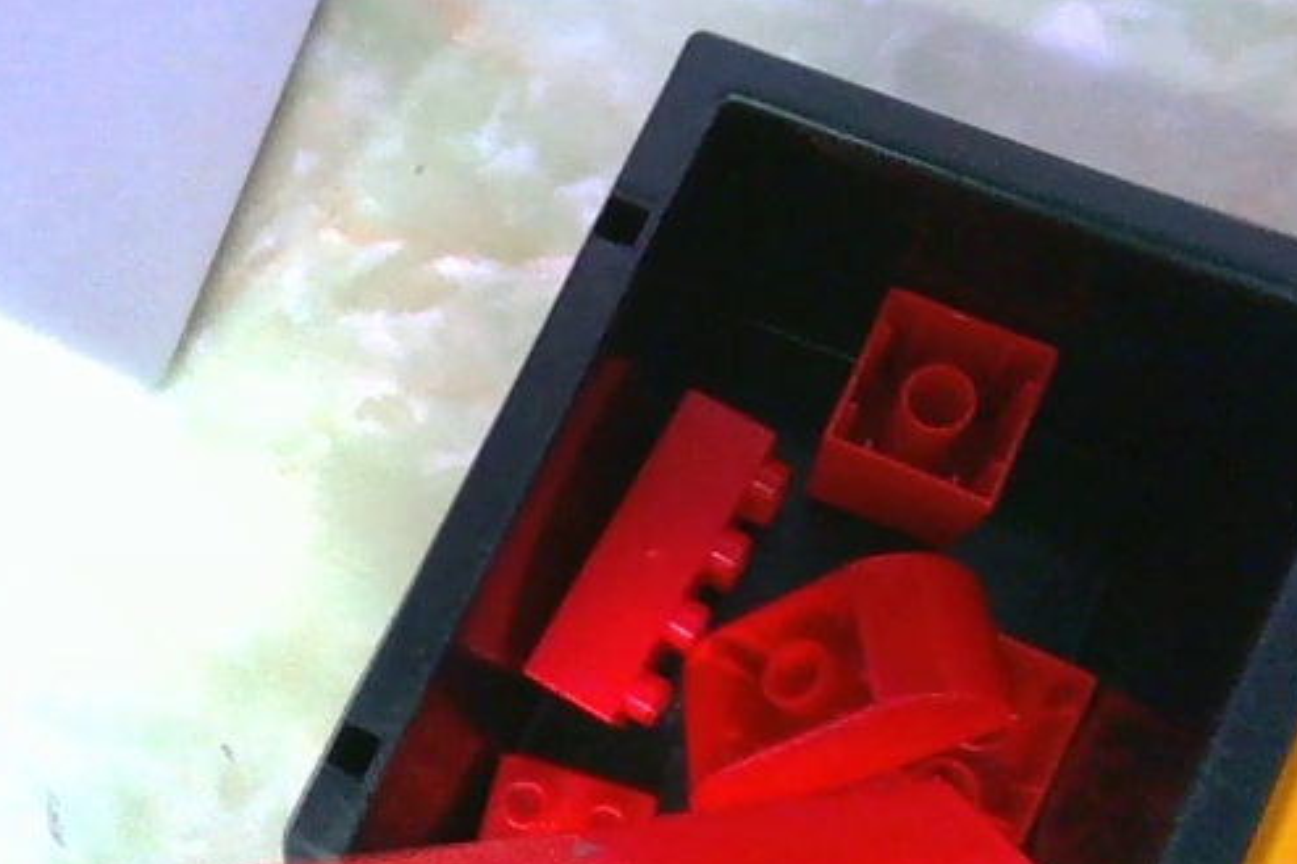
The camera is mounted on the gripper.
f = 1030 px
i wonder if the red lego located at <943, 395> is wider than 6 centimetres No.
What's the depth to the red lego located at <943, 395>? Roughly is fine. Roughly 0.19 metres.
